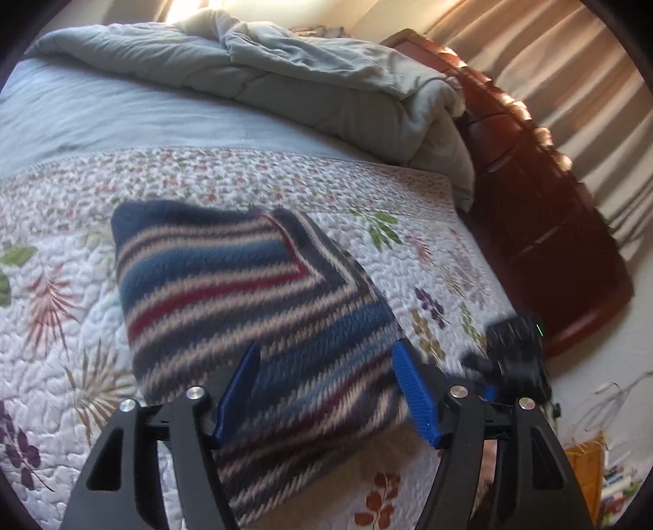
What's the distance between pixel <339, 80> and the floral quilt at <408, 253>? In meters, please. No need to be exact. 0.44 metres
Which is closer to the camera if you compare pixel <383, 139> and the rumpled grey-green duvet at <286, 82>? the rumpled grey-green duvet at <286, 82>
Estimate the camera's range to pixel <339, 80>. In meters, please. No need to be exact. 0.46 metres
For this image, determine the depth of the small knitted sweater at <253, 310>. In meters, please. No need to be exact. 0.17 metres
Nearer to camera: the floral quilt at <408, 253>, or pixel <434, 383>? pixel <434, 383>
For this image, determine the depth of pixel <192, 279>. In meters, please. No need to be exact. 0.16 metres
between pixel <374, 228> and pixel <533, 305> which is further from camera pixel <533, 305>
Find the depth of pixel <196, 227>. In meters, please. No need to be exact. 0.19 metres
